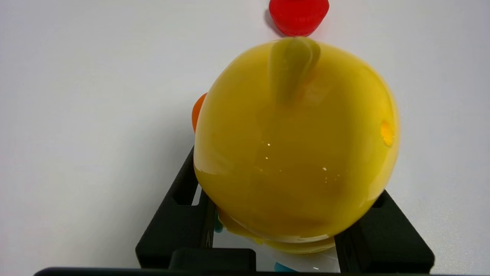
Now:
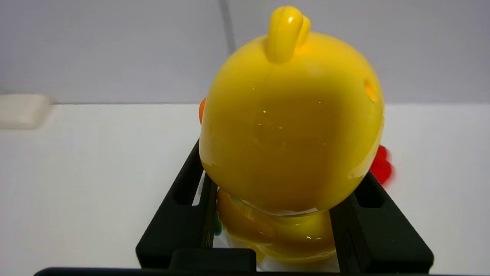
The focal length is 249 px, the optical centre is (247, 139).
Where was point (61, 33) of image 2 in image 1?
out of view
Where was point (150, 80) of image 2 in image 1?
out of view
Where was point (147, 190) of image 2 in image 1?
out of view
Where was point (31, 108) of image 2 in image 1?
out of view
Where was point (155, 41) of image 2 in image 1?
out of view
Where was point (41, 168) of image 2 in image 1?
out of view
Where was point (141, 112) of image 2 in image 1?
out of view
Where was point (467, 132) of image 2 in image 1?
out of view
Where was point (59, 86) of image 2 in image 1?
out of view
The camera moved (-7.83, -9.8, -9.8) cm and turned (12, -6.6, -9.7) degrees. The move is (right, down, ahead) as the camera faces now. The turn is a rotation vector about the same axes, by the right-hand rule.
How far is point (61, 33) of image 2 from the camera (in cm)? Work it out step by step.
Match in image 1: out of view, so can't triangulate
Depth by eye ≈ 32.2 cm
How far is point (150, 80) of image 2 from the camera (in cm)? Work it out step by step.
Match in image 1: out of view, so can't triangulate
Depth by eye ≈ 37.9 cm
